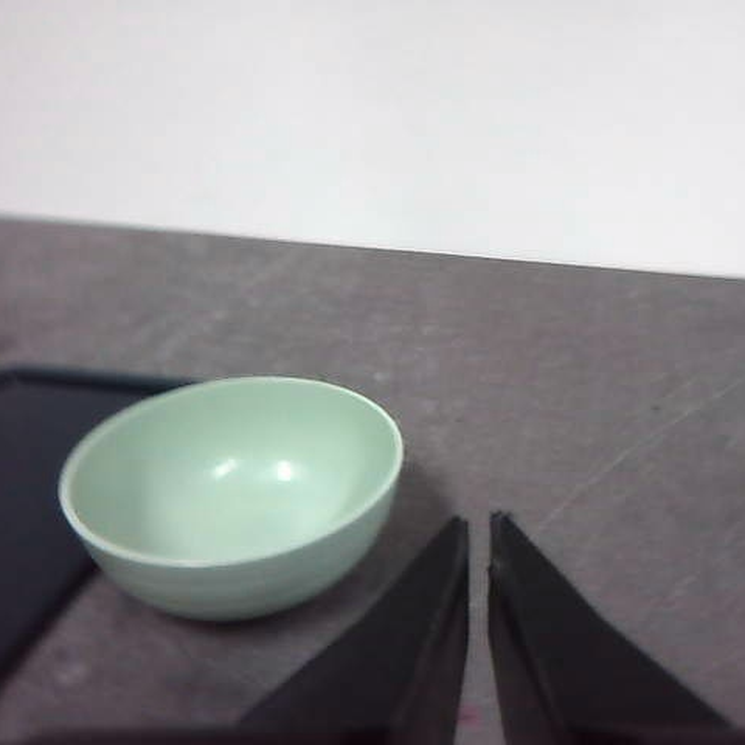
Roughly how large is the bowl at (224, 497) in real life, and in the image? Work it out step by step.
Physical size ≈ 12.6 cm
Edges: (59, 498), (391, 498)
Size in pixels = 391 − 59 = 332 px
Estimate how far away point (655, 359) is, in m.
0.536
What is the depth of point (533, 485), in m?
0.385
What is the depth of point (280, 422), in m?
0.370
